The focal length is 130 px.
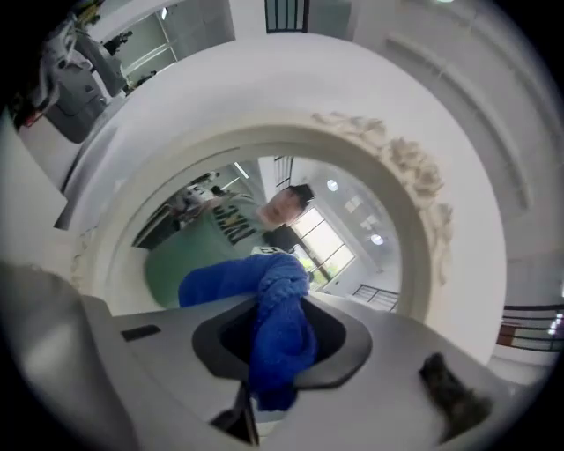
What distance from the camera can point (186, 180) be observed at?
183 millimetres

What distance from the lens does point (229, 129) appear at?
15.4 centimetres

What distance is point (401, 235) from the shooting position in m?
0.160

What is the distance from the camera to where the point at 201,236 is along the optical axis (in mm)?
557

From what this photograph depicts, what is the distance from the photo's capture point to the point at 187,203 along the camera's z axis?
48.7 cm

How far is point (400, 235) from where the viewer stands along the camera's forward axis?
16.2 centimetres

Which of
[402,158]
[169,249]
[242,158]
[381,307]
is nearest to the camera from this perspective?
[402,158]

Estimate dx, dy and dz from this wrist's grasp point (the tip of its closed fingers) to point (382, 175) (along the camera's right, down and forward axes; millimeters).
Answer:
(143, -121, 48)

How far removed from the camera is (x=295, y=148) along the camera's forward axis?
195mm

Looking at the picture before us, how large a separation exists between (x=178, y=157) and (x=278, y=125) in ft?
0.496

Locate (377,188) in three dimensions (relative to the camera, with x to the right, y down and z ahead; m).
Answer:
(0.139, -0.053, 0.172)

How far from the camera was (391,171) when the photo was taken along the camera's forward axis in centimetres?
14.1

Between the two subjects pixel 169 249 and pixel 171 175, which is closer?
pixel 171 175

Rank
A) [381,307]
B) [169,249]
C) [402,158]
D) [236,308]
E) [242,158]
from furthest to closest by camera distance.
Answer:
[381,307]
[169,249]
[242,158]
[402,158]
[236,308]

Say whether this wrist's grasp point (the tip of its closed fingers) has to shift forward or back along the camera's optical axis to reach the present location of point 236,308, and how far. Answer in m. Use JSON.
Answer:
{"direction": "back", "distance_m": 0.034}

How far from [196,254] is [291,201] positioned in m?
0.510

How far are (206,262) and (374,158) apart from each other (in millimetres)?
658

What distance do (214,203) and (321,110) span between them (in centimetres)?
63.5

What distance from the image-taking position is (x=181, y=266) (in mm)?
499

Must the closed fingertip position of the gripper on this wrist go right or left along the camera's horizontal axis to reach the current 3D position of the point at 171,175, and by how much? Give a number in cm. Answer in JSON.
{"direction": "left", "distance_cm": 16.7}

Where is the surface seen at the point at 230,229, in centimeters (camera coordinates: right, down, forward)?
(-25.9, 2.5, 61.5)

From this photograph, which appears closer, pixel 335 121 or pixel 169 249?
pixel 335 121

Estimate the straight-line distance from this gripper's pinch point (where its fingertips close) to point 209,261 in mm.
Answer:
552

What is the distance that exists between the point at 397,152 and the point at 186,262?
0.748 meters

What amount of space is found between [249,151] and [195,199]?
1.506 feet

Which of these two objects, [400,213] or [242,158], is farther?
[242,158]

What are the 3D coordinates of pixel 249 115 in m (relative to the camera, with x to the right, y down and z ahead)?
(-0.049, -0.156, 0.157)
